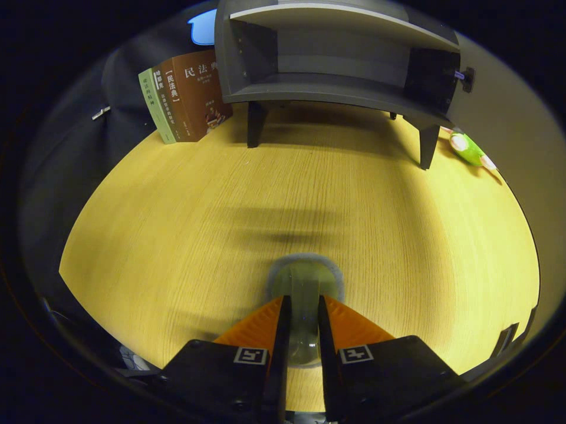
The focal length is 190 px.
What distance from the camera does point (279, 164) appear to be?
31.2cm

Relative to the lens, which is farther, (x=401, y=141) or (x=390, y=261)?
(x=401, y=141)

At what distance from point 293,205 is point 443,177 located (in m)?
0.299

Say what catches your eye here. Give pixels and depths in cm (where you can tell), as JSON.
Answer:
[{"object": "grey cabinet", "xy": [334, 64]}, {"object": "small green toy", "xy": [469, 148]}, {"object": "clear glass", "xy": [305, 283]}, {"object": "table", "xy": [168, 236], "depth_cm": 24.5}]

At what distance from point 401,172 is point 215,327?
0.374 meters

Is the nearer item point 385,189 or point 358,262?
point 358,262

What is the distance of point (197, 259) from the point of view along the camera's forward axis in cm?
21.9

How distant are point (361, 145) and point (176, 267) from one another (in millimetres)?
386

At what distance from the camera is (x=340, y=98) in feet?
0.726

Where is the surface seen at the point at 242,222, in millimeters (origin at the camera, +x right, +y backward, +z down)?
(-53, -247, 16)

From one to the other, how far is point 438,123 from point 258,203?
0.306 metres

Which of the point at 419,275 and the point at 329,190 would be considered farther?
the point at 329,190

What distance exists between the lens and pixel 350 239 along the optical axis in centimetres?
21.6

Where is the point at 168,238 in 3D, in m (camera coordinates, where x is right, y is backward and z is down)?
(-0.166, -0.242, 0.042)

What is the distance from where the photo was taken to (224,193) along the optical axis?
0.283 meters

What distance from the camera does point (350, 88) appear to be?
0.254m

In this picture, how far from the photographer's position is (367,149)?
0.322 metres

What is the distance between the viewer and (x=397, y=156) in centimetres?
30.8
